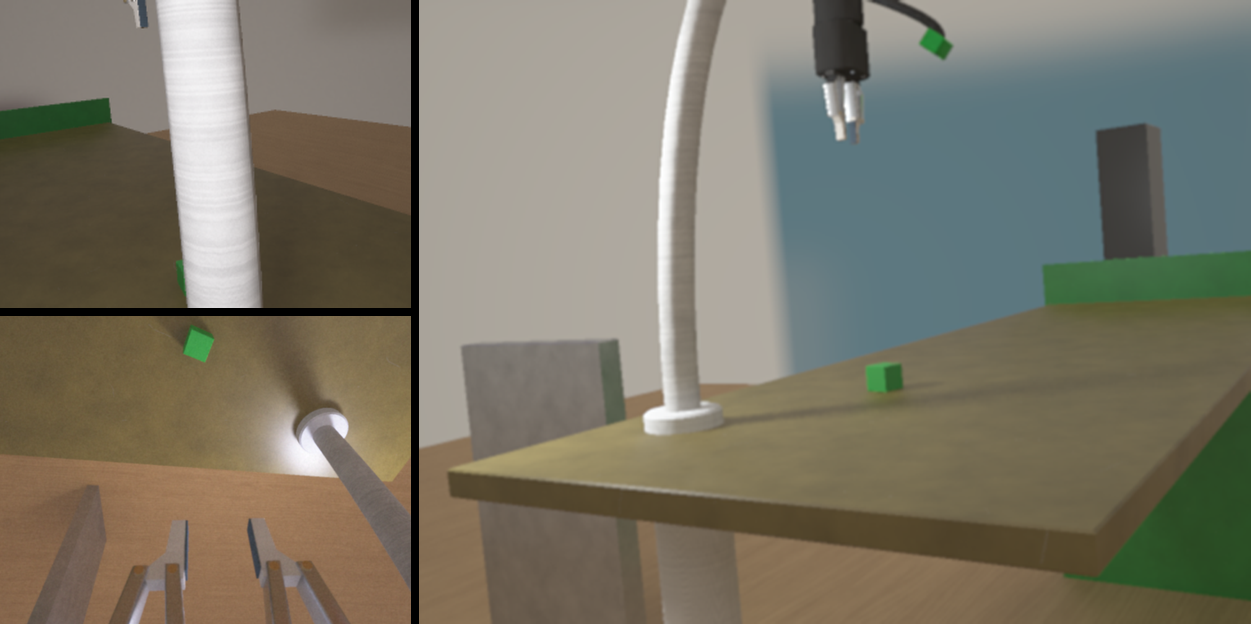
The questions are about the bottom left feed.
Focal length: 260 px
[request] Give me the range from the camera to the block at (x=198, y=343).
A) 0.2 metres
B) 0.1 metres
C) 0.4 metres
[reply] C
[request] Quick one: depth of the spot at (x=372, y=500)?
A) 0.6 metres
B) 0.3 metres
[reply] B
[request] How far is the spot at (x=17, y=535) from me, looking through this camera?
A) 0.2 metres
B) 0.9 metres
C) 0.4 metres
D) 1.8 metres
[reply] D
